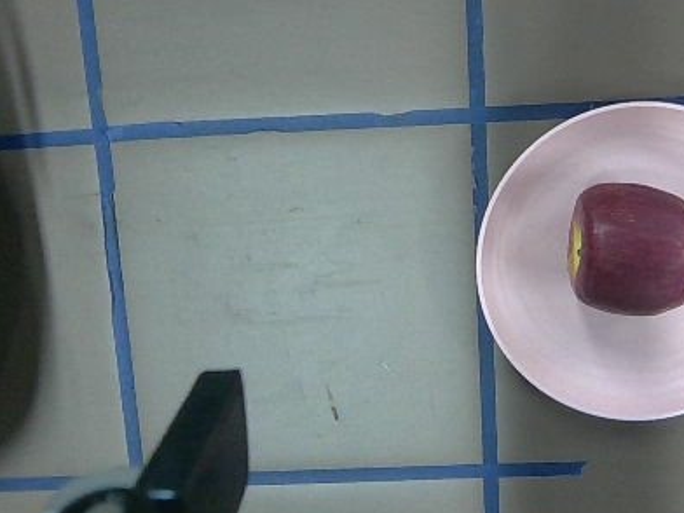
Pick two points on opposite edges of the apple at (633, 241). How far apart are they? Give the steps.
Physical span ≈ 7.3 cm
Endpoints: (633, 184), (633, 314)
Span in the image = 314 - 184 = 130 px
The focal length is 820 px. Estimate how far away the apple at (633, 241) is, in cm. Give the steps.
Distance from the camera = focal length · physical span / span in the image = 820 · 7.3 / 130 = 46.0 cm
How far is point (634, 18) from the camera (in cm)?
49.8
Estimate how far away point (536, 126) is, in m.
0.509
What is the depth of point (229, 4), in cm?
50.4
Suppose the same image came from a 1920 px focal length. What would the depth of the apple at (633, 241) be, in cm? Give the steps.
Distance from the camera = focal length · physical span / span in the image = 1920 · 7.3 / 130 = 107.8 cm
